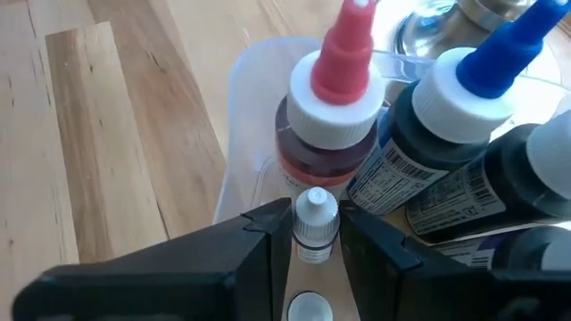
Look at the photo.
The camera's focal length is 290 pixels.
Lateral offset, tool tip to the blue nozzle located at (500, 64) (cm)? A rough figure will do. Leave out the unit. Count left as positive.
-4

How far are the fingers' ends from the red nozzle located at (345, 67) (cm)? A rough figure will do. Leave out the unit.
6

